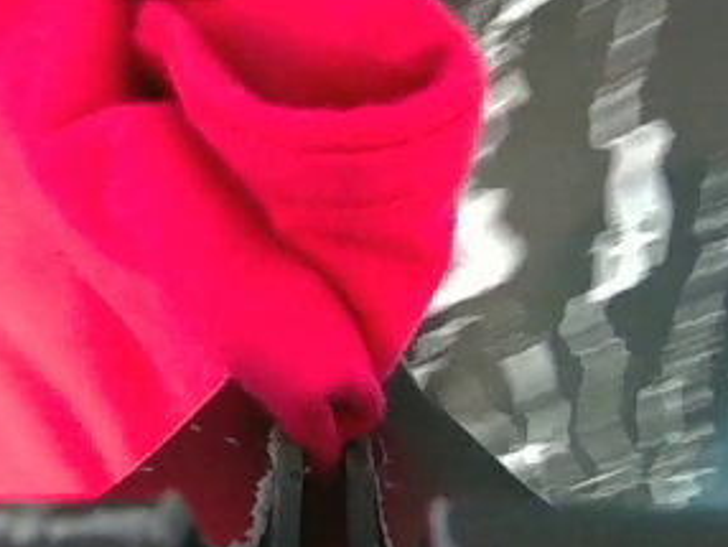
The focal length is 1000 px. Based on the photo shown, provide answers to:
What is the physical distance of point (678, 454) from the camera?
34.3 centimetres

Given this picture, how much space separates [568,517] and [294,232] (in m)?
0.097

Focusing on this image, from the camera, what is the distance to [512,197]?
297 mm

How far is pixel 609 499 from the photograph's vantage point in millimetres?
343

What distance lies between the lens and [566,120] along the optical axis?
0.293 metres

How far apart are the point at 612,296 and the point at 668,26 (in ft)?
0.277

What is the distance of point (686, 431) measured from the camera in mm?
341

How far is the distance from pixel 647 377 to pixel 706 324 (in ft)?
0.084

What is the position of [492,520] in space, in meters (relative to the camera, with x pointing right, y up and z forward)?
(0.004, -0.008, 0.035)

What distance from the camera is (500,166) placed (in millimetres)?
293

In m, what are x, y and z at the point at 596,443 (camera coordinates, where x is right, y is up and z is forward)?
(0.076, -0.055, 0.334)

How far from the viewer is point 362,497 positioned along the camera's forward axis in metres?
0.082

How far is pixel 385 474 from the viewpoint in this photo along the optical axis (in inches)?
3.41

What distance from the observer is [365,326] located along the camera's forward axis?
0.131 meters

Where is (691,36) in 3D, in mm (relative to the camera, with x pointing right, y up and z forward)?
(97, 70, 293)
